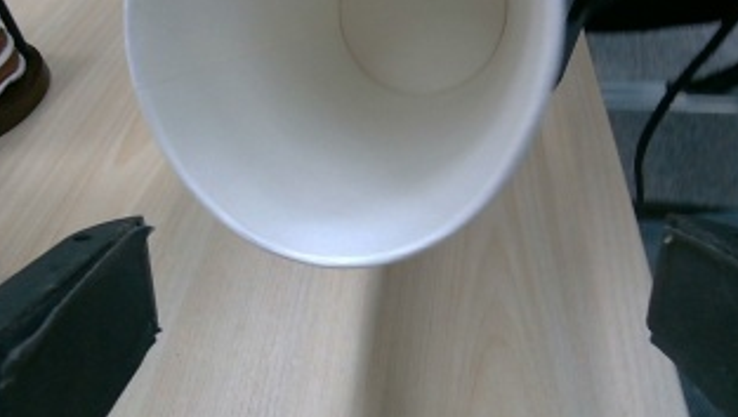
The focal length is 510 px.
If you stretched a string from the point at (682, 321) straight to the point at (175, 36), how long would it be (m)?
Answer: 0.111 m
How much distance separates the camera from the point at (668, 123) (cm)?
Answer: 123.5 cm
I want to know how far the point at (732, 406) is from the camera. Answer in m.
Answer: 0.075 m
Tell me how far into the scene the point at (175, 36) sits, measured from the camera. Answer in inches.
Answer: 4.3 in
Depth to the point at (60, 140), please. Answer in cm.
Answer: 28.2 cm
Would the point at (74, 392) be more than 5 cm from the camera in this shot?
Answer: yes
